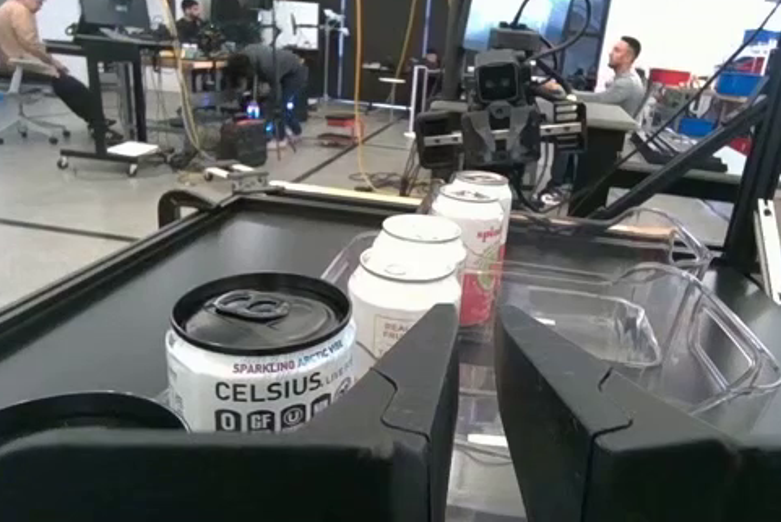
Tell me the horizontal and vertical moves to align the end effector with the white can @ x=260, y=337.
Answer:
left by 6.1 cm / down by 2.5 cm
Still short of the white can @ x=260, y=337 after the jaws advance 1.9 cm straight ahead? (Y/N)
Answer:
Y
